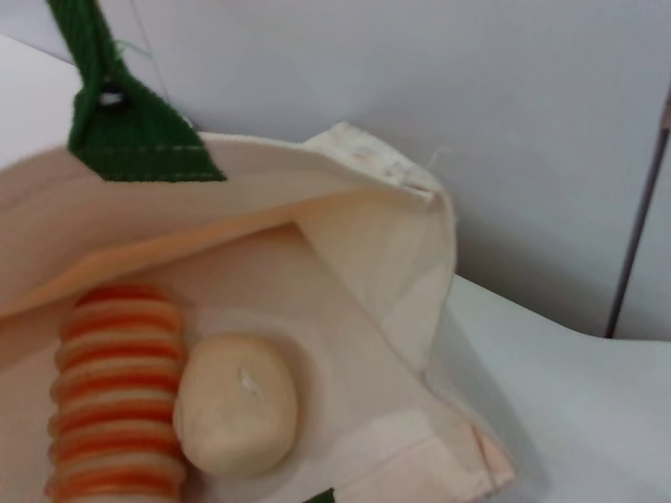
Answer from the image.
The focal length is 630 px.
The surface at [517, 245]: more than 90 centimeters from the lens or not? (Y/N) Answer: N.
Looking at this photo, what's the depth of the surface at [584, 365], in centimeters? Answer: About 31.1 centimeters.
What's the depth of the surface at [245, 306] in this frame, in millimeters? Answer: About 359 millimeters.
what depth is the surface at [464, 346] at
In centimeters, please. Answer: About 32.9 centimeters.
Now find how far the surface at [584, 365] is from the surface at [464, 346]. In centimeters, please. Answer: About 5.8 centimeters.
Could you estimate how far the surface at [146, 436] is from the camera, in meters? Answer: About 0.287 meters.
